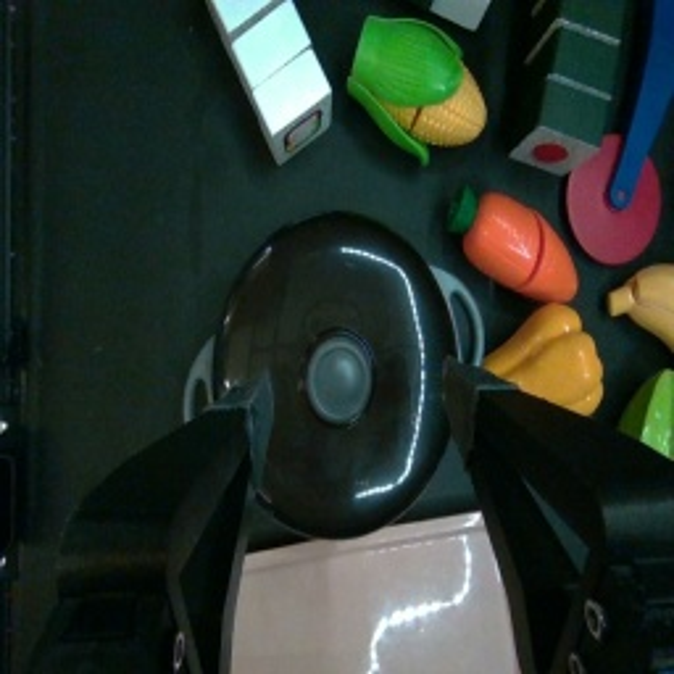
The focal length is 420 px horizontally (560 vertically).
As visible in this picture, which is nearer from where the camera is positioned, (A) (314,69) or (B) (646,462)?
(B) (646,462)

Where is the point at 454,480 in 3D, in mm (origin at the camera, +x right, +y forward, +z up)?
(75, 269, -71)

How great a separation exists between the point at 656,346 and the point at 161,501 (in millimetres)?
320

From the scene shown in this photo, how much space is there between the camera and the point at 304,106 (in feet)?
0.763

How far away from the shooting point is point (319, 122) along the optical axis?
25.9cm

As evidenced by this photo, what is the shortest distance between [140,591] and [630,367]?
0.309m

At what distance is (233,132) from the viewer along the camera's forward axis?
0.270 metres

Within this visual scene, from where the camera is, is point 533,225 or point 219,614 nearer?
point 219,614

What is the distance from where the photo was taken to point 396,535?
260mm

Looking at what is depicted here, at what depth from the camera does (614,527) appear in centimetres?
7.1

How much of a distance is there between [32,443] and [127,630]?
24.0cm

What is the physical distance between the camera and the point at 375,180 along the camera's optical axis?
0.900ft

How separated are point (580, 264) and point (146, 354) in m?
0.287

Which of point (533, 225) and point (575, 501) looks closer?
point (575, 501)

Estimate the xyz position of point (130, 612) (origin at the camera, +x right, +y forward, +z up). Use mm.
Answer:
(-35, 69, -35)

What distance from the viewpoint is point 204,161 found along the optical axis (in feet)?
0.879

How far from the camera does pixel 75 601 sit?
7.0 centimetres
